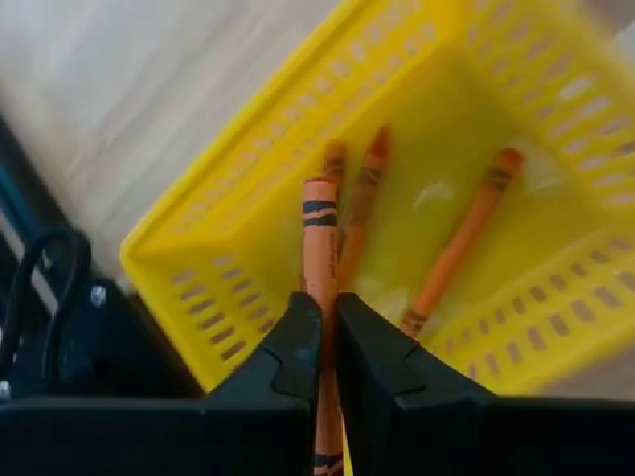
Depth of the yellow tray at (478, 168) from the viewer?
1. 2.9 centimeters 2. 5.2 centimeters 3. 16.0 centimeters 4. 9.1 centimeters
3
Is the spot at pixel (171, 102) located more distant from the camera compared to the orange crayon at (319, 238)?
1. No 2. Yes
2
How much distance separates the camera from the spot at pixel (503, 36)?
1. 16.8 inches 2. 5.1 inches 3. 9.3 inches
2
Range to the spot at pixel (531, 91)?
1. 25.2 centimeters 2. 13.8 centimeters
2
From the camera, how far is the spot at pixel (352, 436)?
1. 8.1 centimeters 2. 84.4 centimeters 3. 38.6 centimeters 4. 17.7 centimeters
1
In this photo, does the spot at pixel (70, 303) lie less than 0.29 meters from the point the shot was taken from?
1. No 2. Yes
2
